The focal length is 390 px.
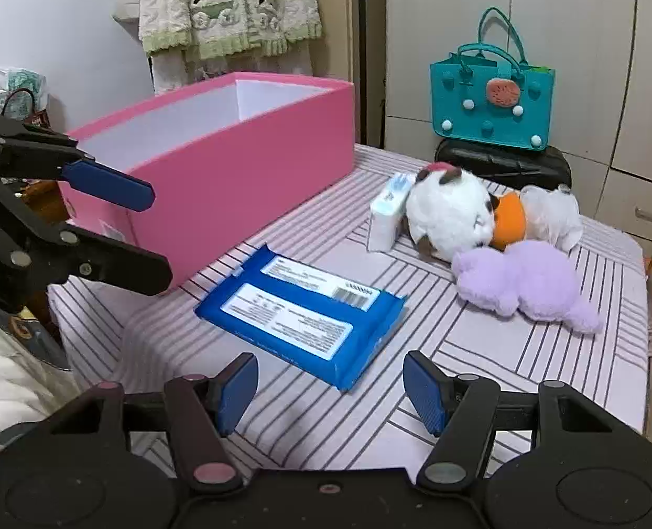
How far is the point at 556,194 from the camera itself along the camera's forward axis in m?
0.32

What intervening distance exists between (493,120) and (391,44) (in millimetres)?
390

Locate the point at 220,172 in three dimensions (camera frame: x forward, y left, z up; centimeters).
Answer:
(30.0, 8.4, 7.4)

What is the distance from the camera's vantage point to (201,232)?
12.10 inches

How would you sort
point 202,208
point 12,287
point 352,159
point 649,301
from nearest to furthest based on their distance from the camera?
point 12,287, point 202,208, point 352,159, point 649,301

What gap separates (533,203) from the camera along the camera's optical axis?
1.044 feet

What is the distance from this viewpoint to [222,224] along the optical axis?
32.3 cm

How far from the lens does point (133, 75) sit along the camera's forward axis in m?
1.33

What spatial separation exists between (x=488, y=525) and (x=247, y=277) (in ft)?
0.86

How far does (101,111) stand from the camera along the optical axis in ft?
4.21

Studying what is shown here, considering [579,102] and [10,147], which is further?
[579,102]

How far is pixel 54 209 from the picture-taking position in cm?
95.4

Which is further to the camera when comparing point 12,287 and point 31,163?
point 31,163

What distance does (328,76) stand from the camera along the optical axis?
4.142ft

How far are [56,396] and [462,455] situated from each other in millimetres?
829

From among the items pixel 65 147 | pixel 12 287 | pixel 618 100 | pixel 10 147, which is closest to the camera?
pixel 12 287

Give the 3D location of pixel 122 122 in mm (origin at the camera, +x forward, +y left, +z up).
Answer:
(392, 238, 168)

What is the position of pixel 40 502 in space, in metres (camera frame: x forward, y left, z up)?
(0.038, 0.043, -0.035)

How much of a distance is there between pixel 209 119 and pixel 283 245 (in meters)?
0.27

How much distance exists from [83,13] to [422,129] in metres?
1.31

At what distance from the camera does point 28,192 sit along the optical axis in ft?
2.85

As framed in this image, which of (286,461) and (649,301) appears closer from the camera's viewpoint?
(286,461)

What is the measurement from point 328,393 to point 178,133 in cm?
39.6
